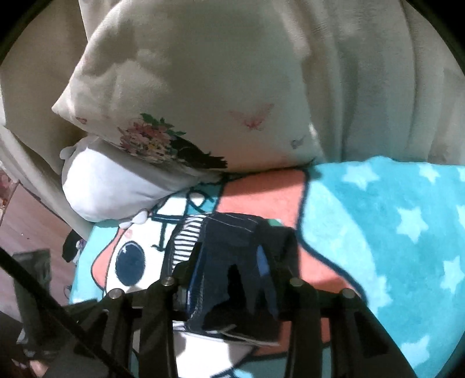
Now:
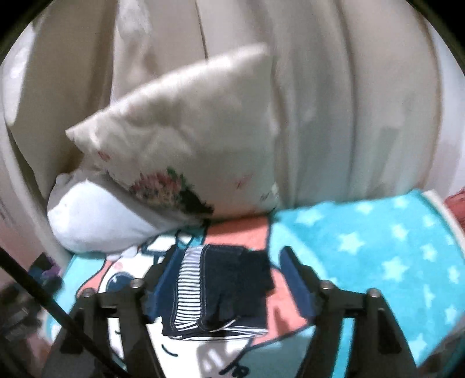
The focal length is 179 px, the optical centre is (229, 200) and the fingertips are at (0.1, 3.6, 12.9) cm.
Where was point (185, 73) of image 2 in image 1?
out of view
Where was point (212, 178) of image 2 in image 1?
[206, 117]
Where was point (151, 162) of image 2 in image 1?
[122, 112]
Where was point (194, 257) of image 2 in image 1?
[192, 231]
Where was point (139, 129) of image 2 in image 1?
[100, 77]
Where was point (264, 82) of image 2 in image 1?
out of view
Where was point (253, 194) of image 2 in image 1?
[278, 139]
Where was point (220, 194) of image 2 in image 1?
[227, 141]
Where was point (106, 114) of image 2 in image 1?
[73, 76]
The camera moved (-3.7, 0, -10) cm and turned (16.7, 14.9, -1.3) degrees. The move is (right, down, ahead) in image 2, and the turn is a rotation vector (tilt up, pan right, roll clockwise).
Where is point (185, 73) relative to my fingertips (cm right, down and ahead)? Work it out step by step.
In image 1: out of view, so can't triangulate
Depth ≈ 16.5 cm
Right of the camera ≈ -5.1 cm
Down from the camera ≈ -14.7 cm
Offset = (right, down, depth) - fingertips = (-5.1, -14.7, 16.5) - (0.1, 3.6, 12.9) = (-5.2, -18.3, 3.6) cm
Between the fingers? no
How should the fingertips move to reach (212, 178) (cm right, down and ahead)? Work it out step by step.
In image 1: (206, 117)
Lens distortion: small
With the camera's turn undone = (206, 117) rotated by (-16.7, -14.9, 1.3) degrees = (161, 170)
Parallax in x = 161 - 212 = -51 px
Pixels from centre = 161 - 229 = -68 px
Depth = (focal length × move right - pixels from centre × move ahead) / parallax = (179 × (-3.7) - (-68) × (-10)) / (-51) = (-662.3 - 680) / (-51) = -1342.3 / (-51) = 26.3 cm
Right of the camera = (x - centre x) × depth / focal length = (212 - 229) × 26.3 / 179 = -2.5 cm
Down from the camera = (y - centre y) × depth / focal length = (178 - 200) × 26.3 / 179 = -3.2 cm
Offset = (right, down, depth) - fingertips = (-2.5, -3.2, 26.3) - (0.1, 3.6, 12.9) = (-2.6, -6.8, 13.4) cm
Between the fingers? no
